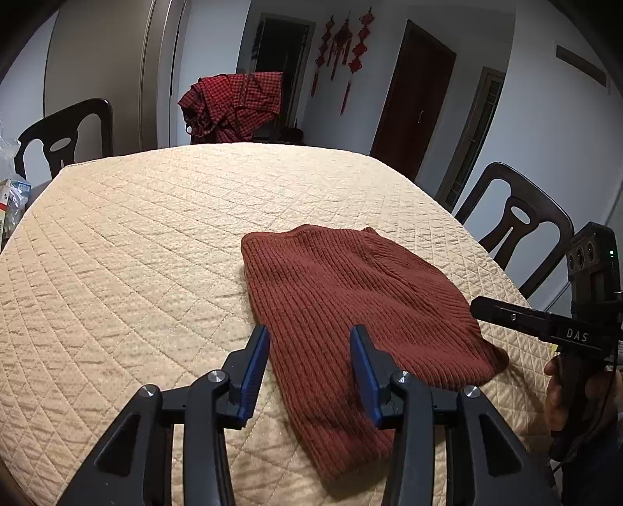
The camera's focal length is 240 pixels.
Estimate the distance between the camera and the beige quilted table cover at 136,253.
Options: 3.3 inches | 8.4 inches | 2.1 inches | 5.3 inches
8.4 inches
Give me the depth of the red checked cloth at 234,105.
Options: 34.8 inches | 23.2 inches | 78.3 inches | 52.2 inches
34.8 inches
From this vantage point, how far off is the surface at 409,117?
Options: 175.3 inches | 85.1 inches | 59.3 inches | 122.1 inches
85.1 inches
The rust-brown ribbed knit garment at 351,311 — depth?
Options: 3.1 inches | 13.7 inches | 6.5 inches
6.5 inches
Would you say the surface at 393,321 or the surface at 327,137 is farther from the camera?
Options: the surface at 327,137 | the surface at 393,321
the surface at 327,137
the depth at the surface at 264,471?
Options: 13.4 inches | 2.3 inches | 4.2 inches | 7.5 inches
4.2 inches
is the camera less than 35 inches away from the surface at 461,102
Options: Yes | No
No
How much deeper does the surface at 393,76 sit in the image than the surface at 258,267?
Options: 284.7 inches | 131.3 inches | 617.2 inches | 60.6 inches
60.6 inches
